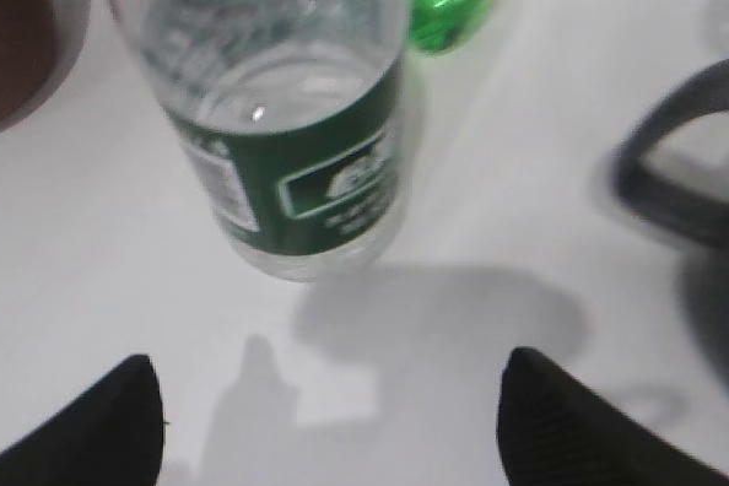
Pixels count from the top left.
**Give the end-effector-frame move to the dark mug near x=675, y=208, all three parts. In cm, please. No need to be exact. Digits only. Positive means right and down and forward.**
+9, -2, +5

